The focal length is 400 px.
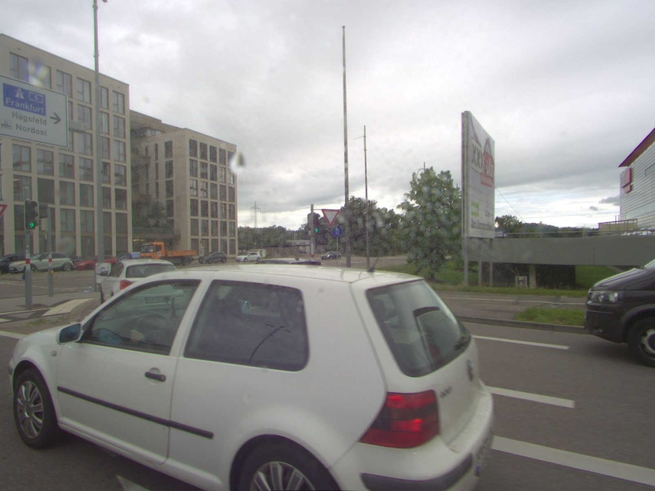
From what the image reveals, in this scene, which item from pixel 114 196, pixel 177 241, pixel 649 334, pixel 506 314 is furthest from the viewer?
pixel 177 241

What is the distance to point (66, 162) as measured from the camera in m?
55.7

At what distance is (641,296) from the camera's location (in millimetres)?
5755

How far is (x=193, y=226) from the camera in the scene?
2892 inches

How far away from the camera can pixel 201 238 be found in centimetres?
7493

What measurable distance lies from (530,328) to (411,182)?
24499 mm

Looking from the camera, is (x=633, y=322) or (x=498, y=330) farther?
(x=498, y=330)

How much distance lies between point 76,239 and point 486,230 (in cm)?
5501

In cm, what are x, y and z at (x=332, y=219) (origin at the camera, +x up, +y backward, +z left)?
(102, -1684, -18)

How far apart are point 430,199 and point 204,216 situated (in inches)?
2195

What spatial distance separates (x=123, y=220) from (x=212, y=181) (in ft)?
70.5

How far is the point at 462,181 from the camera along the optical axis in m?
14.4

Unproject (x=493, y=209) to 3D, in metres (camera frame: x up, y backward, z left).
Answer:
(1.53, -18.05, -7.25)

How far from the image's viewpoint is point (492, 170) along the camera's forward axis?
707 inches

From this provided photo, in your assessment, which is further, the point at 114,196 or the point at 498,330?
the point at 114,196

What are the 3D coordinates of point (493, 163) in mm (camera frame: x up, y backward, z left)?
(3413, -17968, -7200)

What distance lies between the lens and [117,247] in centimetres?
5898

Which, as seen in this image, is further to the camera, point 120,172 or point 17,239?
point 120,172

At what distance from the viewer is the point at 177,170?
7313 cm

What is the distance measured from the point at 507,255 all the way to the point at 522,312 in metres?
14.0

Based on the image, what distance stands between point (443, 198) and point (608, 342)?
23.8 m

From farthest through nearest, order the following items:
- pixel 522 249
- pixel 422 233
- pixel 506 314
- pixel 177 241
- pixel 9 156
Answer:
pixel 177 241 > pixel 9 156 > pixel 422 233 > pixel 522 249 > pixel 506 314

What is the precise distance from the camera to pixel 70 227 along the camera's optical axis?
2083 inches
